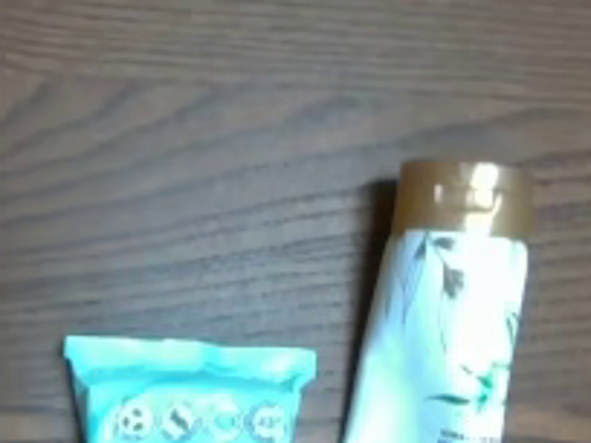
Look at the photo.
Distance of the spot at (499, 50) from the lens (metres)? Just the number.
0.394
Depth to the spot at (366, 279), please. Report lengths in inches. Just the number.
14.3
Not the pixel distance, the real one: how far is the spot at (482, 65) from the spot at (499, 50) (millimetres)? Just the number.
10
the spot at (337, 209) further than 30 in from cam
no
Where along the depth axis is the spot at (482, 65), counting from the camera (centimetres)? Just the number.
39.1
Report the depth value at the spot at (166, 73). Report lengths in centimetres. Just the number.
35.8
